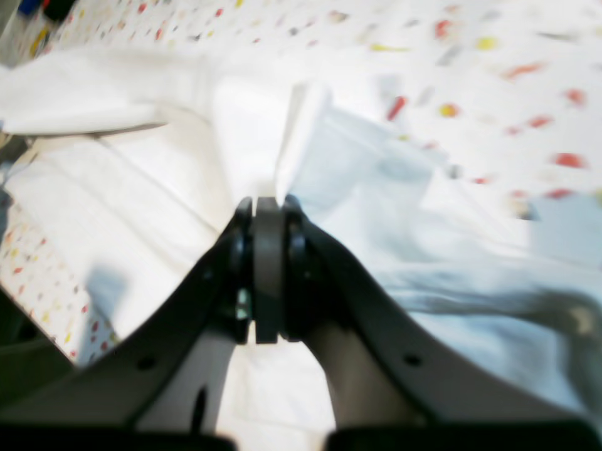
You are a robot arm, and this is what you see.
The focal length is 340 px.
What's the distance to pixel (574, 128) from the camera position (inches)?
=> 7.7
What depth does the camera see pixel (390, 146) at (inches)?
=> 9.3
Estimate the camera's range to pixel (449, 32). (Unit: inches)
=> 9.4
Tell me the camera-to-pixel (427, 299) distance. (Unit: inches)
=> 7.9
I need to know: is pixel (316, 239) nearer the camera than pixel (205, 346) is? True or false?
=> False.
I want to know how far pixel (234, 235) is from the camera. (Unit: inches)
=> 3.7
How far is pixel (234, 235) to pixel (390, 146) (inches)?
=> 6.7
